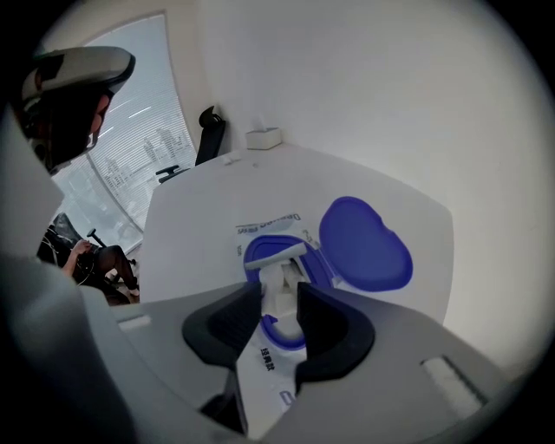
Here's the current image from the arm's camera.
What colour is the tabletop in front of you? white
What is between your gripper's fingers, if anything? something white, like a wipe
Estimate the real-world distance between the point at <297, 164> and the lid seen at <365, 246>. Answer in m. 0.309 meters.
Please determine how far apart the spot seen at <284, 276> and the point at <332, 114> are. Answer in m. 0.440 meters.
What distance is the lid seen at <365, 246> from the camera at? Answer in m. 0.108 meters.
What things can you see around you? a table, an open wipes pack with a lid, a small white box, a chair, a window with blinds, and a seated person
